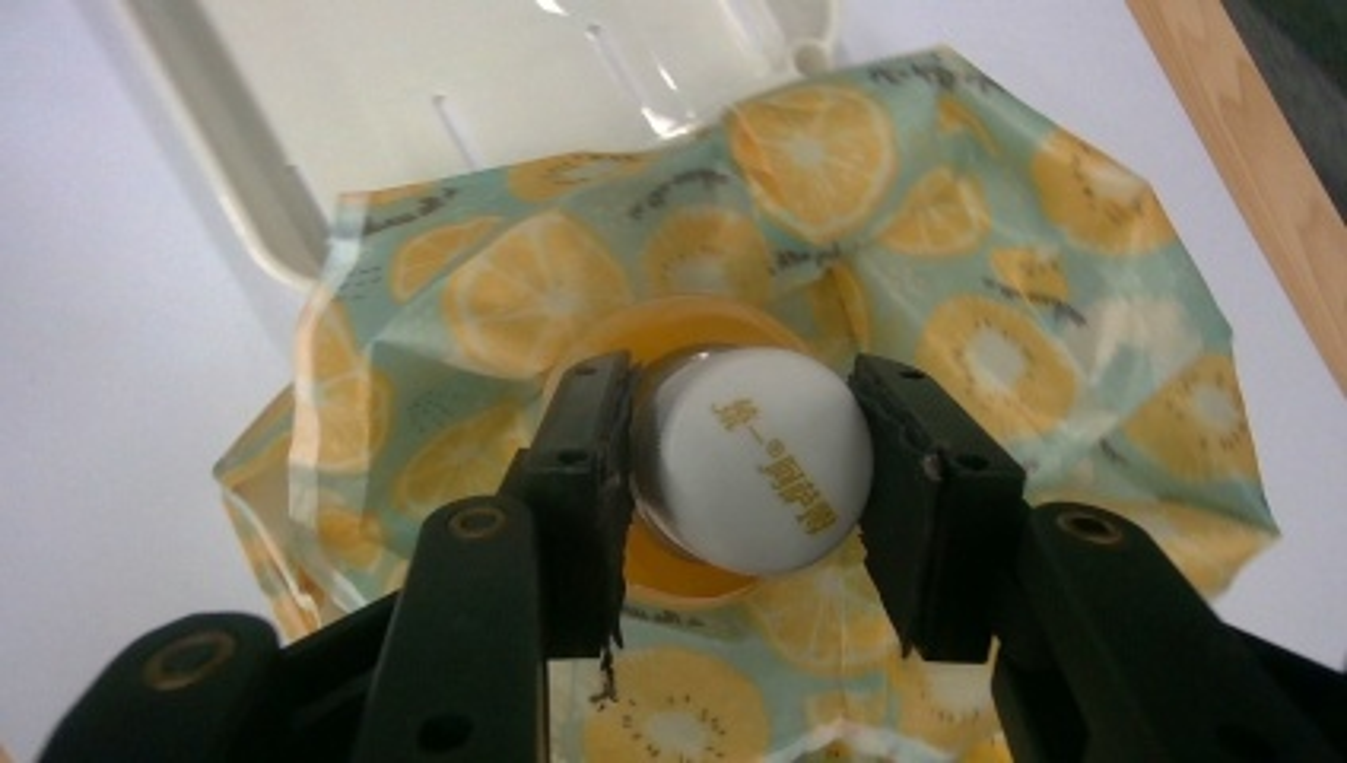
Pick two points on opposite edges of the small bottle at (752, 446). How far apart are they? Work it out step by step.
Physical span ≈ 3.0 cm
Edge pixels: (752, 348), (752, 573)
Apparent span = 573 − 348 = 225 px
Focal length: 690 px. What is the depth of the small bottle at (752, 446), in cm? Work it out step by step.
Distance from the camera = focal length × physical span ÷ apparent span = 690 × 3.0 ÷ 225 = 9.2 cm
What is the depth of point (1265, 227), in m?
0.330
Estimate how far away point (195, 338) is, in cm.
22.8
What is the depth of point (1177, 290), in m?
0.194
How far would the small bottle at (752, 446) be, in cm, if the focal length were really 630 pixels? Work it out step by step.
Distance from the camera = focal length × physical span ÷ apparent span = 630 × 3.0 ÷ 225 = 8.4 cm
